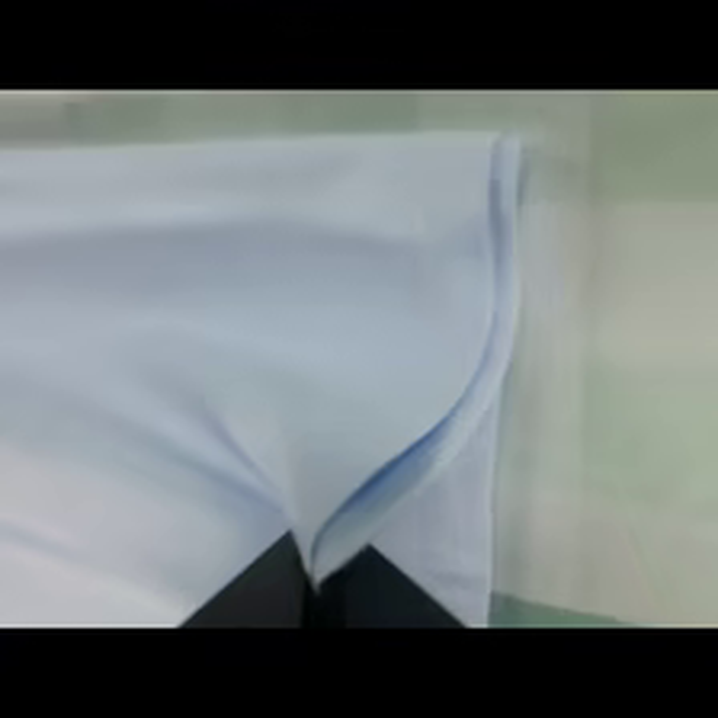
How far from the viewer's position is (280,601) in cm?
14.2

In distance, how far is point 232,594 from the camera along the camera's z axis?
0.471ft

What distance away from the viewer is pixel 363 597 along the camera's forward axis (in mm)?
144

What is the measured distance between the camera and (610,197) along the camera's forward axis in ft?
0.591

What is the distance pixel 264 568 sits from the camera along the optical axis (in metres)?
0.158

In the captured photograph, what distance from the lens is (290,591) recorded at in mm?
147
